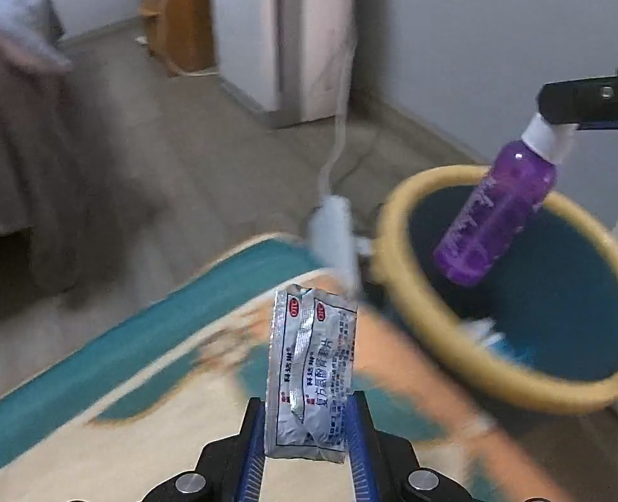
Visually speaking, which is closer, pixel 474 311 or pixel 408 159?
pixel 474 311

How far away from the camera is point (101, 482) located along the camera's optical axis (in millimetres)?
182

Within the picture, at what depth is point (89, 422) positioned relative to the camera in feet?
0.67

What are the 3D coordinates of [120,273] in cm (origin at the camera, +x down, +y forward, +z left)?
(3.1, 62.1, 32.6)

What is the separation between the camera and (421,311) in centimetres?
23.6

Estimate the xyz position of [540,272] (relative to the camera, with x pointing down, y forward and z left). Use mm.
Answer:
(16, 392, -265)

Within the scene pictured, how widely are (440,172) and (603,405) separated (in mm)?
251

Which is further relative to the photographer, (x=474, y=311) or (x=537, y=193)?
(x=474, y=311)

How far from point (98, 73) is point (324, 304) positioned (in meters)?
1.90

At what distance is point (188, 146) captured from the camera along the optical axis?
3.035ft

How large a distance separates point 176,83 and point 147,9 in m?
0.46

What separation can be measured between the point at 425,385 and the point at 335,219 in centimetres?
40.7

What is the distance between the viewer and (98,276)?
0.62 m

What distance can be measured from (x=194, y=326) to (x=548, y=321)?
1.269 feet

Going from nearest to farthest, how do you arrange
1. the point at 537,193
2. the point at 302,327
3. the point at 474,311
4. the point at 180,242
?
the point at 302,327
the point at 537,193
the point at 474,311
the point at 180,242

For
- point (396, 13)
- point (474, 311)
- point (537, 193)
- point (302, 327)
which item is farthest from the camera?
point (396, 13)

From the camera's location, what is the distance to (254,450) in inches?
3.41

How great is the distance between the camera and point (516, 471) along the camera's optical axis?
18.6 centimetres

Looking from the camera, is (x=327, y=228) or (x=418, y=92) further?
(x=418, y=92)

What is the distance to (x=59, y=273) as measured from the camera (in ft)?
1.93

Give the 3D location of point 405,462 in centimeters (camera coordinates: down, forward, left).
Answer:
(4.8, 7.8, -2.2)

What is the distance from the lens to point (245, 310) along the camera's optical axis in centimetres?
26.8

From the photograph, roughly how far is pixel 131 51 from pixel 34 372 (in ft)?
6.19
